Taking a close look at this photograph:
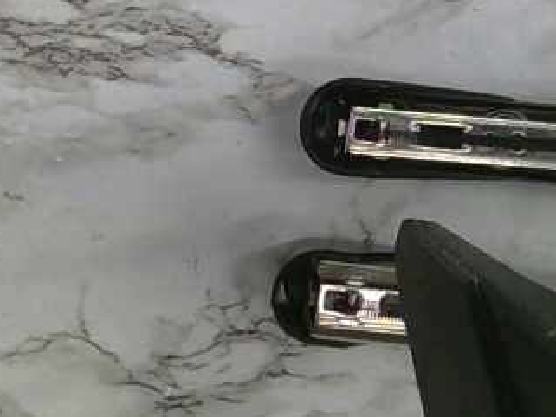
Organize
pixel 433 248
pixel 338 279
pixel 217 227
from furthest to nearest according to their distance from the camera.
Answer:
pixel 217 227 → pixel 338 279 → pixel 433 248

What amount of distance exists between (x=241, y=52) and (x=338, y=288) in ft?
0.25

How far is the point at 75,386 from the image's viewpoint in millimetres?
242

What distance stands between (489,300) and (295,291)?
11.3 centimetres

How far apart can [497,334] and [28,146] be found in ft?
0.55

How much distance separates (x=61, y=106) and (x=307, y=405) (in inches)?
4.86

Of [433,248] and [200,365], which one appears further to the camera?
[200,365]

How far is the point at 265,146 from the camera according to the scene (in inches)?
9.15

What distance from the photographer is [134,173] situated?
23.1cm

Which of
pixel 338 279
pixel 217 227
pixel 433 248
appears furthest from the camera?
pixel 217 227

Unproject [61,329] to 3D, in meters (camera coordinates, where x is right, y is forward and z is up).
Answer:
(-0.069, 0.239, -0.038)

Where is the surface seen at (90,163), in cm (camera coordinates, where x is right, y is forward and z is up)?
(-5.8, 22.9, 1.4)

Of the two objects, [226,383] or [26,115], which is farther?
[226,383]

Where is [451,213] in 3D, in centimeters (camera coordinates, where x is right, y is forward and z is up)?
(5.4, 24.1, -0.1)

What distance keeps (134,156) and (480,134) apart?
0.336ft

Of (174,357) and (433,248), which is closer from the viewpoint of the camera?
(433,248)

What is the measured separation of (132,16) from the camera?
22.2cm

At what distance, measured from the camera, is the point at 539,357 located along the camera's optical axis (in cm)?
9.0

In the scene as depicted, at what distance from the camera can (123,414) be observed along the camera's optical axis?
245mm

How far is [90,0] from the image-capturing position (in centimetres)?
22.0

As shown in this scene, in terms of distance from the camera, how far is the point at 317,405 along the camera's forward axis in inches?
9.82

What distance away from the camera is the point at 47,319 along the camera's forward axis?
0.24m

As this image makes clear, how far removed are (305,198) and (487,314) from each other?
0.442 ft
